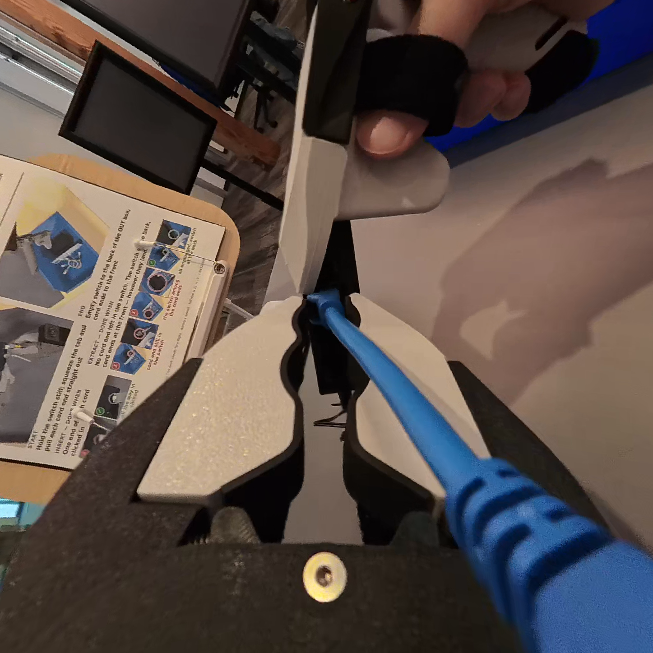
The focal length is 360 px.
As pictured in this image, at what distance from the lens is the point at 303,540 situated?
0.372 metres

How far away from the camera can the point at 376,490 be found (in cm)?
7.1

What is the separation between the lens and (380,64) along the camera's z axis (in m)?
0.110

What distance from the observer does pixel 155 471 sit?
67 millimetres

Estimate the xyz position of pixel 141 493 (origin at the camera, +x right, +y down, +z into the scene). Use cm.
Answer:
(-3.2, 2.9, 6.4)

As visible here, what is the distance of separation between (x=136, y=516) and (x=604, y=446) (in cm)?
23.3

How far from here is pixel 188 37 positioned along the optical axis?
753 millimetres

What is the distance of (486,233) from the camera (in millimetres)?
303

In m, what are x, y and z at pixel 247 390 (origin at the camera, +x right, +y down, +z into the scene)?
(-0.018, 0.015, 0.085)

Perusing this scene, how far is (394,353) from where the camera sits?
0.319ft

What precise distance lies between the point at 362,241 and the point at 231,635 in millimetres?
429

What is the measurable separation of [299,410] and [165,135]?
1.122 metres

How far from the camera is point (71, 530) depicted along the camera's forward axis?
58mm

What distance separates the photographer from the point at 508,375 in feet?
0.831

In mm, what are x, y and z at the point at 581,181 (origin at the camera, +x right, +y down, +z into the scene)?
(179, -102, 252)
